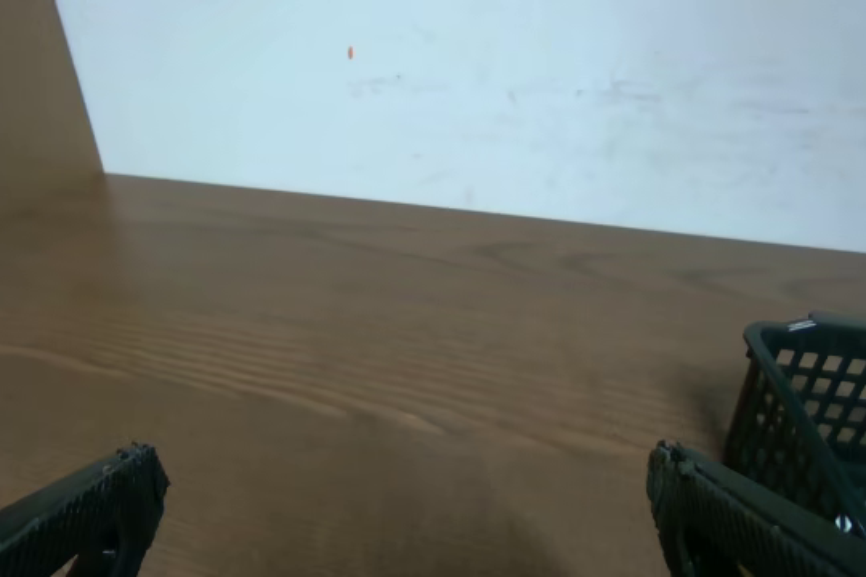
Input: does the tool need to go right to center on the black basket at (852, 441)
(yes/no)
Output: Yes.
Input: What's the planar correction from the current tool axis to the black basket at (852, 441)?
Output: Move the gripper 10.4 inches right and 5.5 inches down.
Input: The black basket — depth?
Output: Depth: 11.9 inches.
